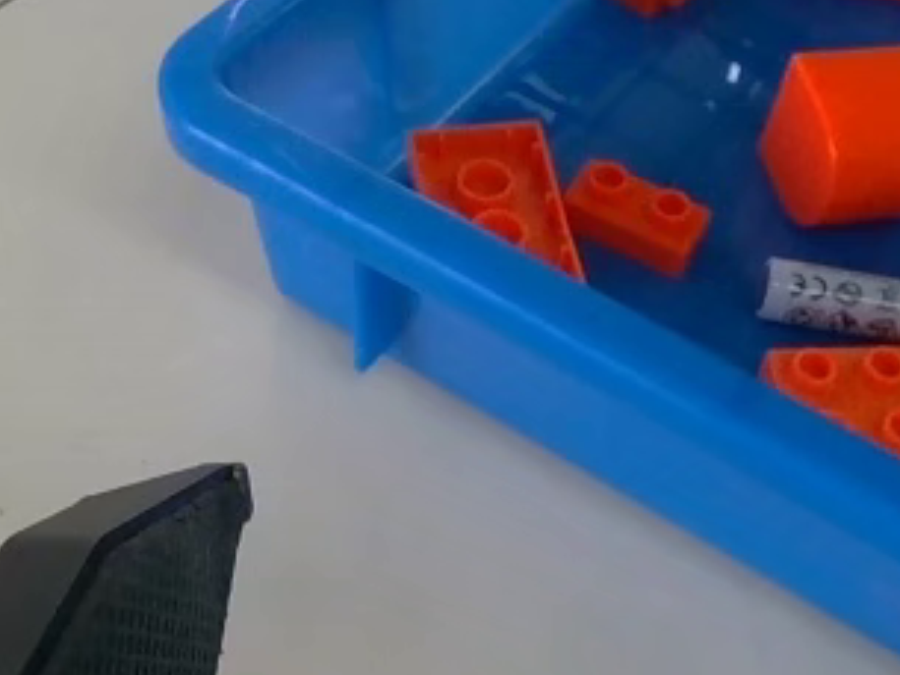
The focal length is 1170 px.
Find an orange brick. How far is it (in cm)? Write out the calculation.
Position in the image: (624, 213)
Opposite edges: (571, 188), (694, 246)
Size in pixels = √((694 − 571)² + (246 − 188)²) = 136 px
True size ≈ 2.9 cm
Distance from the camera = focal length × true size / size in pixels = 1170 × 2.9 / 136 = 24.9 cm
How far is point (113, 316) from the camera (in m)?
0.24
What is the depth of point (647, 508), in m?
0.22
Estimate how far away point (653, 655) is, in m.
0.21
